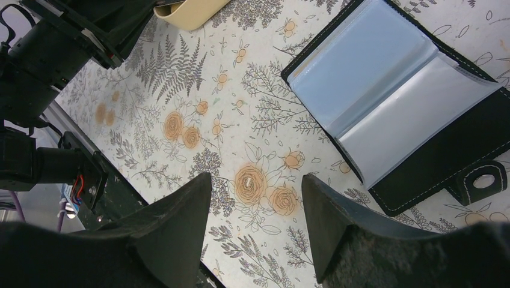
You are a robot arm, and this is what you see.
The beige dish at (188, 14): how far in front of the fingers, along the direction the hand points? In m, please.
0.235 m.

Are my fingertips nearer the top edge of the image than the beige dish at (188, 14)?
No.

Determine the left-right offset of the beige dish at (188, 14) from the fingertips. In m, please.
0.081 m to the left.

